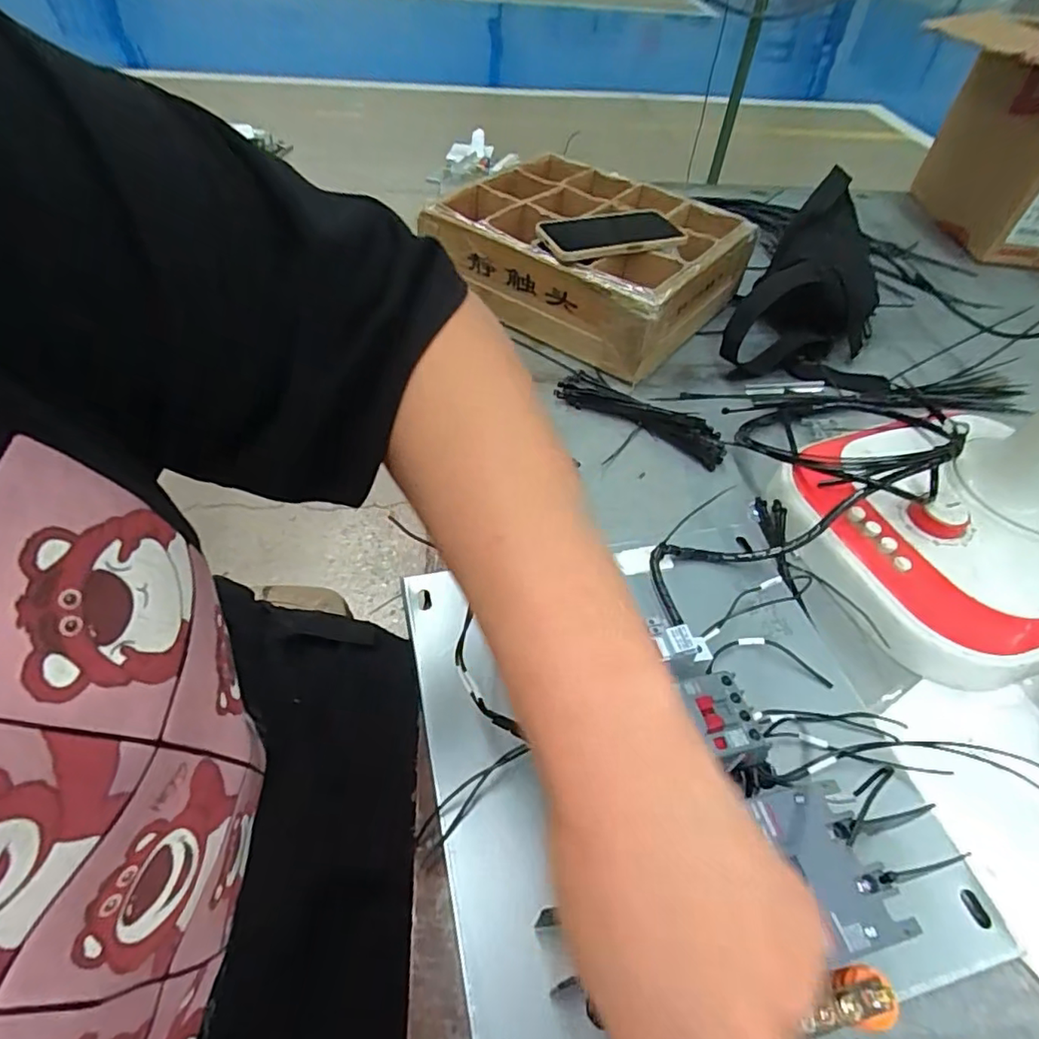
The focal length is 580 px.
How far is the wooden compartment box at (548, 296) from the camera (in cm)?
76.1
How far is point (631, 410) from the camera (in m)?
0.604
